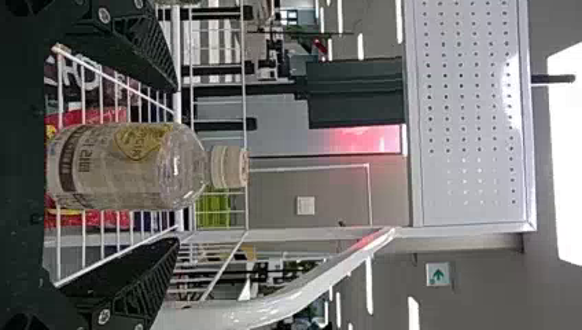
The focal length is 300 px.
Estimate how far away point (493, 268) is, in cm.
224.4
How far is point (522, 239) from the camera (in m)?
2.023
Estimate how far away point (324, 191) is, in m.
2.059
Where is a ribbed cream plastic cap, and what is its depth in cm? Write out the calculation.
Position in the image: (229, 157)
Opposite edges: (229, 146), (229, 187)
Apparent size = 187 - 146 = 41 px
Actual size ≈ 2.9 cm
Distance = focal length * actual size / apparent size = 300 * 2.9 / 41 = 21.2 cm
